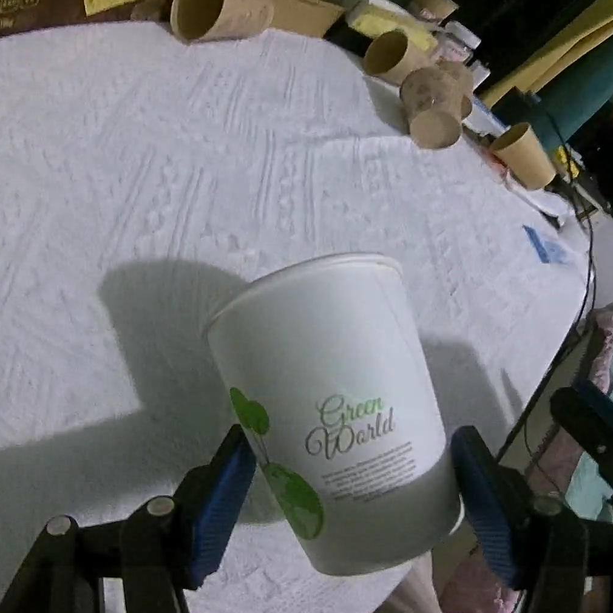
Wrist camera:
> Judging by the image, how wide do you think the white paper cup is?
Probably around 5.3 centimetres.
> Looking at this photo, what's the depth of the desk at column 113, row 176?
It's about 15.5 centimetres away.
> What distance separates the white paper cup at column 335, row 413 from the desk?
Somewhere around 17.3 centimetres.
